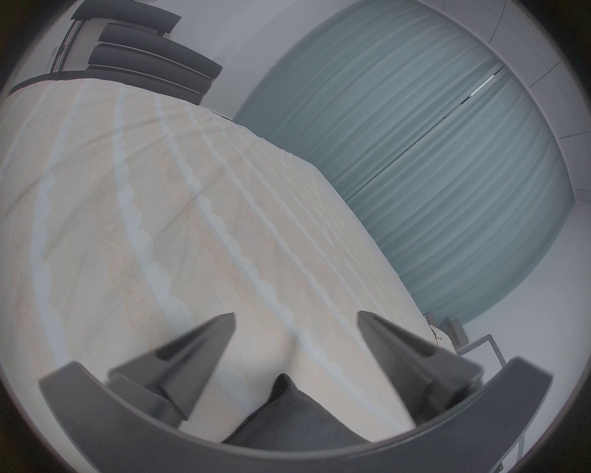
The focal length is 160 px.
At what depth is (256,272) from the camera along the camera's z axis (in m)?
0.151

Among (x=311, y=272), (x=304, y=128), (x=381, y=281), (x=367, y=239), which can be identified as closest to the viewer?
(x=311, y=272)

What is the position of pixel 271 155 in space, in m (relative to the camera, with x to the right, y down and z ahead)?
(-0.071, -0.247, 0.456)

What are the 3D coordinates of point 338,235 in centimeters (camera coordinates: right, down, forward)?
(11.6, -0.1, 42.0)

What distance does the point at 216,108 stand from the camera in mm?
1377

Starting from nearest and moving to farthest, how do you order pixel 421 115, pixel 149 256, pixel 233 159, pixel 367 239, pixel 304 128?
pixel 149 256 < pixel 233 159 < pixel 367 239 < pixel 421 115 < pixel 304 128

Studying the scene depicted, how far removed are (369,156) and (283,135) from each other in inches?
32.20

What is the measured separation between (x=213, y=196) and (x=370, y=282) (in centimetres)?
40.1

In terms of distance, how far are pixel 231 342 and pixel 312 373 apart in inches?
3.26

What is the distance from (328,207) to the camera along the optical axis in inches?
21.34

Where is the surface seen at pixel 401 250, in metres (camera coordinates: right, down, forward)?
(0.854, 0.115, 1.137)

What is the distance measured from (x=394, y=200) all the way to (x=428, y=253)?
20.20 inches

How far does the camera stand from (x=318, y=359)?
13.3 centimetres

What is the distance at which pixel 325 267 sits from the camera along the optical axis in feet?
0.843

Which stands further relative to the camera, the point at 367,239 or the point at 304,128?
the point at 304,128

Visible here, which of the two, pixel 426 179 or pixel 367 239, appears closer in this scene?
pixel 367 239

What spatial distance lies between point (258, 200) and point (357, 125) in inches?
51.61

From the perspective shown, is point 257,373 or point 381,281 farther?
point 381,281

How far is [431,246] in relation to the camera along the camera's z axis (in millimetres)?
1023

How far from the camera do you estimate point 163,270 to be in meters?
0.089

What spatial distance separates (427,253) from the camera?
1047 mm

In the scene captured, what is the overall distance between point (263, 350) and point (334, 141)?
1434 mm

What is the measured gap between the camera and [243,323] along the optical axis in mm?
110
